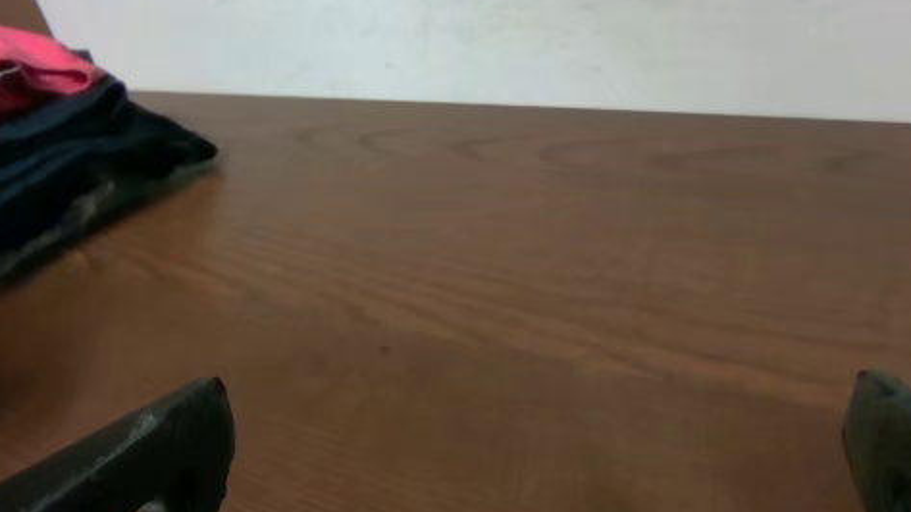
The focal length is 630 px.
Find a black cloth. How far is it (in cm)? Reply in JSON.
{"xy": [79, 160], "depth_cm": 50.2}
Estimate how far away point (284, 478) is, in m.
0.296
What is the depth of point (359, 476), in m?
0.292
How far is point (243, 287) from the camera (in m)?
0.437
